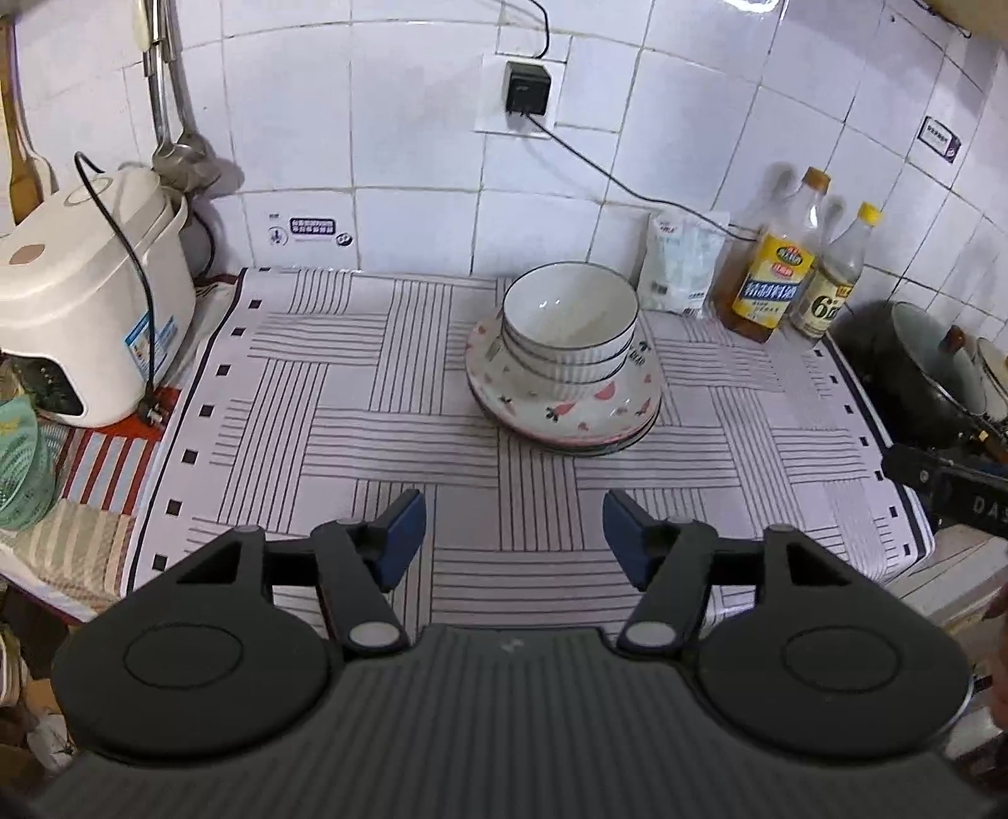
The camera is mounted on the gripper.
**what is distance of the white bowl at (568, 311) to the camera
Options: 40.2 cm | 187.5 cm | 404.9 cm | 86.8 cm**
40.2 cm

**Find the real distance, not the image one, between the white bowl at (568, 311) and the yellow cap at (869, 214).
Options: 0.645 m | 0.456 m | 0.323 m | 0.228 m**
0.456 m

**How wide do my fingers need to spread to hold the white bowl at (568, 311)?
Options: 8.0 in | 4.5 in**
4.5 in

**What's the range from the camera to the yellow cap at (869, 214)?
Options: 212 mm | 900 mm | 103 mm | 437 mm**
437 mm

